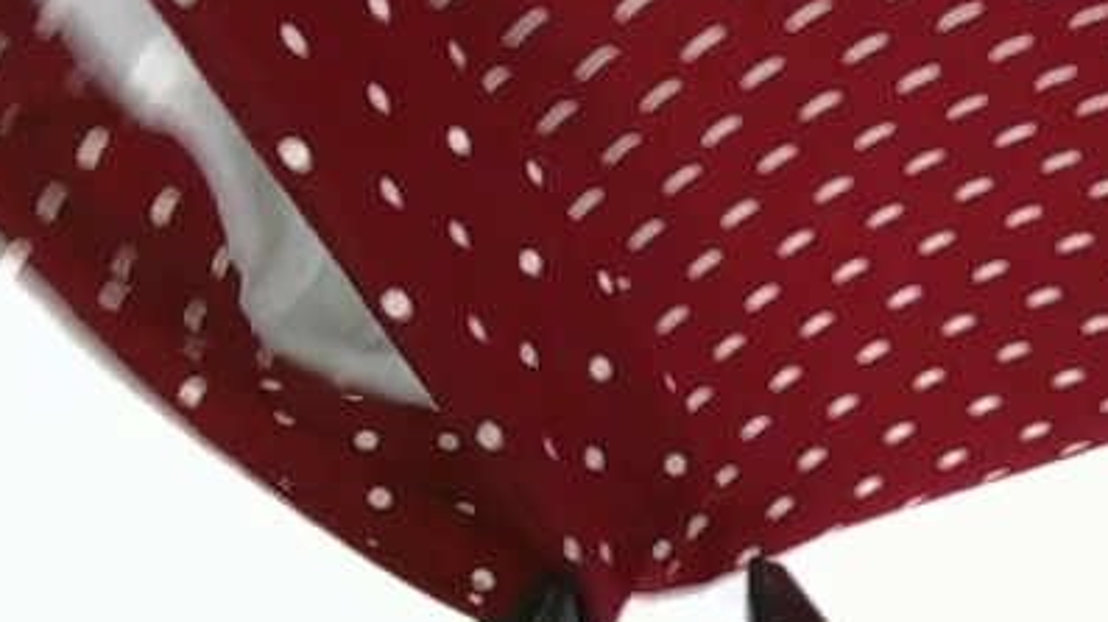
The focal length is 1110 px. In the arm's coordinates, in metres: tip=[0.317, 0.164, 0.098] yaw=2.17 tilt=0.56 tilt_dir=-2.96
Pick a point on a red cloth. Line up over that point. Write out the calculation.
Red cloth: pixel (919, 132)
Where the gripper would land: (617, 488)
Gap right in the picture ≈ 0.052 m
Gap up in the picture ≈ 0.055 m
Picture right, in the arm's axes = (cos(yaw), sin(yaw)) = (cos(2.17), sin(2.17)) = (-0.564, 0.826)
Picture up, in the arm's axes = (-sin(yaw), cos(yaw)) = (-0.826, -0.564)
Move = gap right × picture right + gap up × picture up = 0.052 × (-0.564, 0.826) + 0.055 × (-0.826, -0.564) = (-0.075, 0.012) m
New position = tip + move = (0.317, 0.164) + (-0.075, 0.012) = (0.242, 0.176) m
Length of the move = √((-0.075)² + 0.012²) = 0.076 m
Lined up already (within 0.02 m)? 0.076 ≥ 0.02, so no
